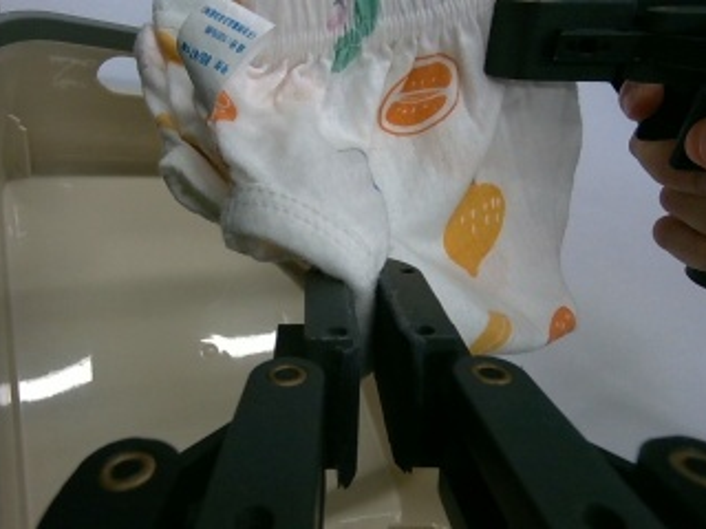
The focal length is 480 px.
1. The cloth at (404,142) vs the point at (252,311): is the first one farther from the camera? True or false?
False.
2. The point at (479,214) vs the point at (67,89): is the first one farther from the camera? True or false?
False.
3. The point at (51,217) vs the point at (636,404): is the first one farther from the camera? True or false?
False.
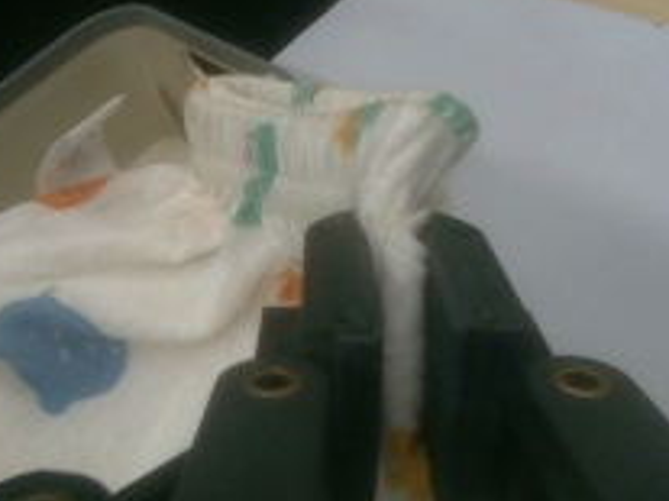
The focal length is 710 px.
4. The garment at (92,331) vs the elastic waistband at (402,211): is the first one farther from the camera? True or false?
True.
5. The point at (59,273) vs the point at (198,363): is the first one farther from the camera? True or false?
True.
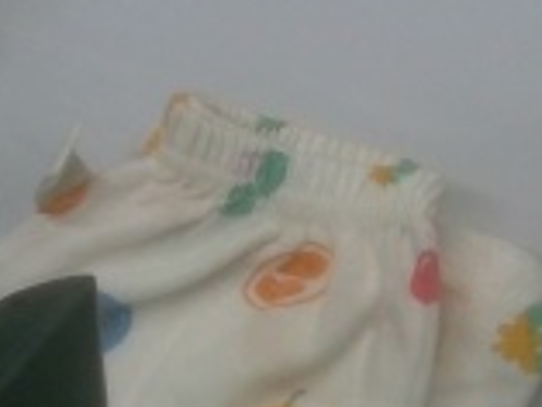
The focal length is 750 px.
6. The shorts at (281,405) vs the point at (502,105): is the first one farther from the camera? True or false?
False.
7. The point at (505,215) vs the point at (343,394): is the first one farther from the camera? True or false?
True.
